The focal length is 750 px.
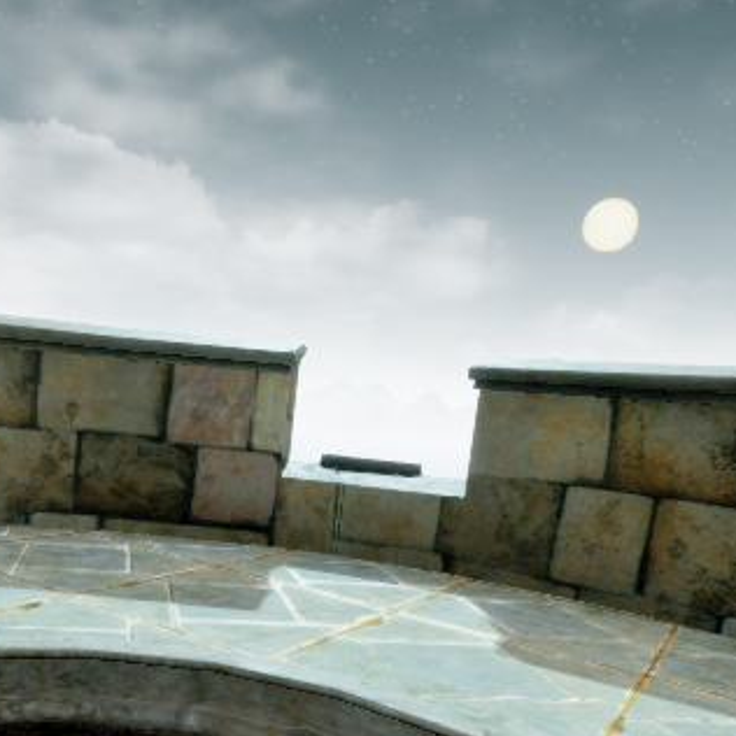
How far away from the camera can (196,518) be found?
536cm

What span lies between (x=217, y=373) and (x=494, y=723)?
3439mm

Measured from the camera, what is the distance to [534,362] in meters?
5.47

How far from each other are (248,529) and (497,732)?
3296mm

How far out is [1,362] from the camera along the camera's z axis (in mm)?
4973

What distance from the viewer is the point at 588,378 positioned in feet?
16.2

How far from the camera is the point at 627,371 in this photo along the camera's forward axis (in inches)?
195

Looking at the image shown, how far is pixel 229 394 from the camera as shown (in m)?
5.43

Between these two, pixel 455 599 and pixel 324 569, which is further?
pixel 324 569

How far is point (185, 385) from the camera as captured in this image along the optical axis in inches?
212

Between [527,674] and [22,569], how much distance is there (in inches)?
107

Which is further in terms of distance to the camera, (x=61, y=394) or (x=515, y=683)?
(x=61, y=394)

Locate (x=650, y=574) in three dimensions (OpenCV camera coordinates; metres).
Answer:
(1.67, 1.27, 4.71)

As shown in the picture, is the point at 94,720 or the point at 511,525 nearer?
the point at 94,720

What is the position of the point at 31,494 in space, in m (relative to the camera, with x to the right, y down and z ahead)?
(-2.44, 0.90, 5.02)

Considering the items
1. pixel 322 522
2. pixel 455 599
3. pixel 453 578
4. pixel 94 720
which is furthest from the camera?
pixel 322 522

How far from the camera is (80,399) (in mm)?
5192

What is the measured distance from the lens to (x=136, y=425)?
17.4 feet

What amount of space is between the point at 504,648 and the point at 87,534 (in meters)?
3.04

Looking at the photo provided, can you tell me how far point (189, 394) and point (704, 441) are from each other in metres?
3.27

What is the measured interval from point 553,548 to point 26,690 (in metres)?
3.51

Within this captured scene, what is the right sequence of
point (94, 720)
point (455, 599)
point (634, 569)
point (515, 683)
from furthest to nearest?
point (634, 569) → point (455, 599) → point (515, 683) → point (94, 720)

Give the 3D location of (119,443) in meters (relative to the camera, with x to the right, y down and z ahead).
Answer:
(-1.83, 0.55, 5.29)
